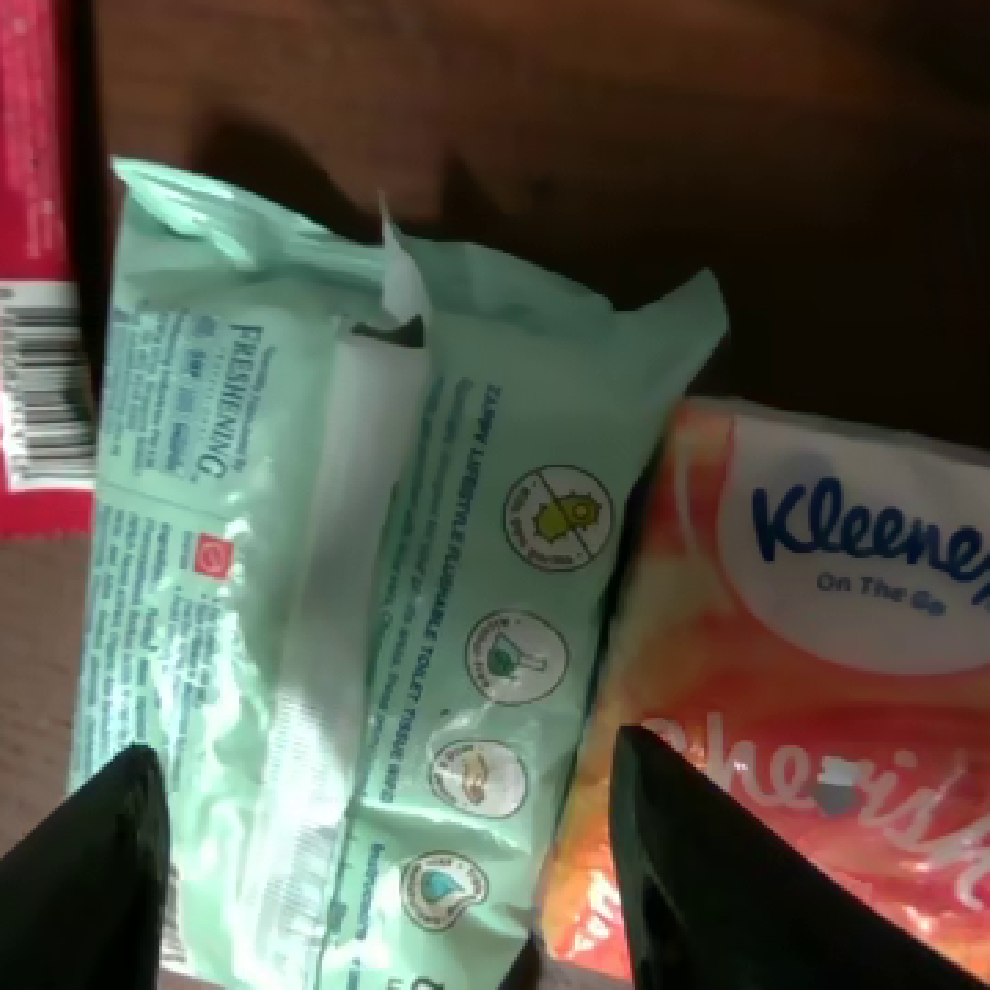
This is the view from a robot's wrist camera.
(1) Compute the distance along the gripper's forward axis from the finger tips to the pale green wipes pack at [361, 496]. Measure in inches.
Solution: 1.1 inches
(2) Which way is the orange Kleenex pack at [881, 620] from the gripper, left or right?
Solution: right
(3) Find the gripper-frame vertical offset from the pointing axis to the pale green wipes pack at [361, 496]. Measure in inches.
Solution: 1.0 inches up
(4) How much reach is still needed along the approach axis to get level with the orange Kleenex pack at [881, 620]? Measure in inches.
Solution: 0.4 inches
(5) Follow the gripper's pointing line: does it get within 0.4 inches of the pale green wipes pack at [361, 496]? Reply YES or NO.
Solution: NO
